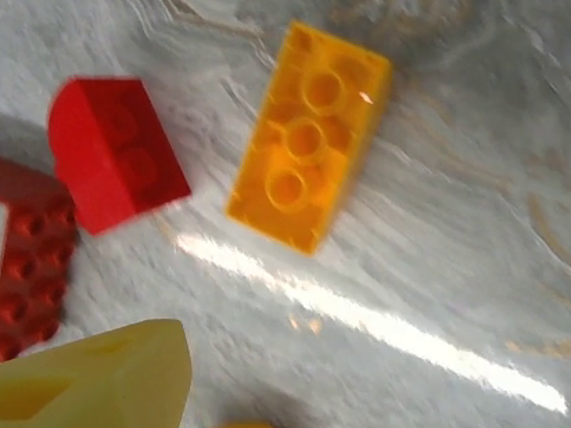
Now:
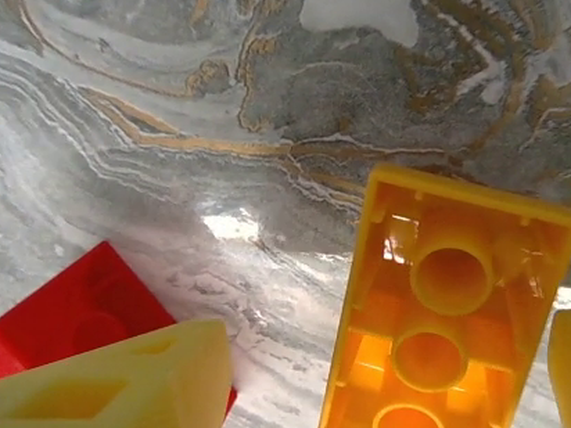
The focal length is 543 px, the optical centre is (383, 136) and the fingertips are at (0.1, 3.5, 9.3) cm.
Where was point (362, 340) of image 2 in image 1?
[272, 127]
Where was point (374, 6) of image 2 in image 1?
out of view
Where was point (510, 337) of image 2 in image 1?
[349, 132]
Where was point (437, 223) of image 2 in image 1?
[321, 57]
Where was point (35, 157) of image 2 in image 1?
[113, 20]
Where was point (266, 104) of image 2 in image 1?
[252, 5]
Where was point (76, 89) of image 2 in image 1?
out of view
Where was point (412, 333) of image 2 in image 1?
[299, 121]
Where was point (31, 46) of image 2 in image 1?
out of view
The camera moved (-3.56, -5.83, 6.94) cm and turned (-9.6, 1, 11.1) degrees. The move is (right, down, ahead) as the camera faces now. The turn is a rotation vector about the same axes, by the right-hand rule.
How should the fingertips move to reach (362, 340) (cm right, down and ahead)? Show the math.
Same point in image 1: (272, 127)
Lens distortion: small
Without the rotation = (272, 127) rotated by (9.6, -1, -11.1) degrees = (252, 58)
Disparity in y = 58 - 340 = -282 px
Pixels from centre = 58 - 136 = -78 px
Depth = (focal length * move down - pixels from centre * move ahead) / disparity = (543 * (-5.83) - (-78) * 6.94) / (-282) = (-3165.69 - (-541.32)) / (-282) = -2624.37 / (-282) = 9.3 cm
Right of the camera = (x - centre x) * depth / focal length = (362 - 383) * 9.3 / 543 = -0.4 cm
Down from the camera = (y - centre y) * depth / focal length = (340 - 136) * 9.3 / 543 = 3.5 cm
From the fingertips = (right, down, depth) - fingertips = (-0.4, 3.5, 9.3) - (0.1, 3.5, 9.3) = (-0.5, 0.0, 0.0) cm
Is that point where the fingertips would close? yes
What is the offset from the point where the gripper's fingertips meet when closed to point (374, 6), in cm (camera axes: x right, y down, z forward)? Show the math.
Same point in image 1: out of view, so can't triangulate
Depth by eye ~ 9.6 cm
Right of the camera = (x - centre x) * depth / focal length = (374 - 383) * 9.6 / 543 = -0.2 cm
Down from the camera = (y - centre y) * depth / focal length = (6 - 136) * 9.6 / 543 = -2.3 cm
From the fingertips = (right, down, depth) - fingertips = (-0.2, -2.3, 9.6) - (0.1, 3.5, 9.3) = (-0.3, -5.8, 0.3) cm
Is that point where the fingertips would close? no
